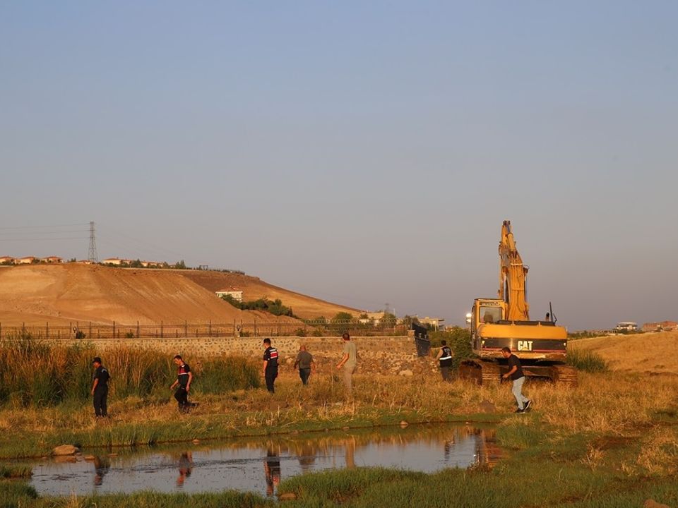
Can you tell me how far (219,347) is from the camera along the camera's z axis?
5362 centimetres

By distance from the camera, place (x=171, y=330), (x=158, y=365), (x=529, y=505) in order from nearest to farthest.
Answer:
(x=529, y=505)
(x=158, y=365)
(x=171, y=330)

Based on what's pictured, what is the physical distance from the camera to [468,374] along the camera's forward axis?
111ft

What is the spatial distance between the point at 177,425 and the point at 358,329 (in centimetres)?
3890

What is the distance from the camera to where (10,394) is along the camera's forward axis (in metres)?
23.4

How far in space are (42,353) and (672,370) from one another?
30522 millimetres

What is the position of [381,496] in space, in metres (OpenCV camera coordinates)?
(0.53, 3.04, 11.45)

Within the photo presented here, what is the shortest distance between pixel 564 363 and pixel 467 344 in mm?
15795

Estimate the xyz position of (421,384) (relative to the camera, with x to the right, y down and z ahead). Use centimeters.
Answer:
(264, 414, 2910)

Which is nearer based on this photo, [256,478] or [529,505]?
[529,505]

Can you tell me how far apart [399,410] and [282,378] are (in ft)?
49.5

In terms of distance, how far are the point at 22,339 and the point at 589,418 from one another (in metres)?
17.3

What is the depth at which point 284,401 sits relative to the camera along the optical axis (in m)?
23.6

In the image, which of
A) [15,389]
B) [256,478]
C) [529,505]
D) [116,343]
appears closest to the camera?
[529,505]

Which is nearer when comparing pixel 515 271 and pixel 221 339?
pixel 515 271

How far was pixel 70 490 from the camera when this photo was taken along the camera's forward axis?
12888 mm

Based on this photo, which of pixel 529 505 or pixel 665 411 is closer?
pixel 529 505

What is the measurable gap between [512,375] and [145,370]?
11166 millimetres

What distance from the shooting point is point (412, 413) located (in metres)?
21.4

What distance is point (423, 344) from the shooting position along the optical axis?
180 feet

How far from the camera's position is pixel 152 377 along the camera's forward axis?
27261 millimetres

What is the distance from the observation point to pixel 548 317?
3108cm

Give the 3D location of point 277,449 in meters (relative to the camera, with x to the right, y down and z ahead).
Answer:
(-1.14, 3.64, 17.05)
